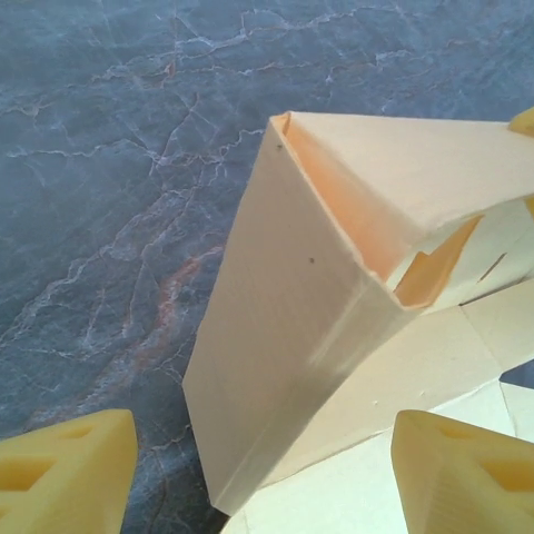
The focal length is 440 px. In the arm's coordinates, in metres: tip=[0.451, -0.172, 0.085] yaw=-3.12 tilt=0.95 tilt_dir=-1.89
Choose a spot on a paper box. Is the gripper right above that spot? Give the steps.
Paper box: at (286, 335)
Where the gripper would land: (181, 443)
Error right in the image ≈ -0.005 m (as if seen from straight overhead; perspective puts the point's pixel right of the landing spot)
Error up in the image ≈ 0.015 m
Image right, in the arm's axes = (cos(yaw), sin(yaw)) = (cos(-3.12), sin(-3.12)) = (-1.000, -0.022)
Image up, in the arm's axes = (-sin(yaw), cos(yaw)) = (0.022, -1.000)
Move = error right × image right + error up × image up = -0.005 × (-1.000, -0.022) + 0.015 × (0.022, -1.000) = (0.005, -0.015) m
New position = tip + move = (0.451, -0.172) + (0.005, -0.015) = (0.456, -0.187) m
Length of the move = √(0.005² + (-0.015)²) = 0.016 m
Lined up (within 0.02 m)? 0.016 < 0.02, so yes
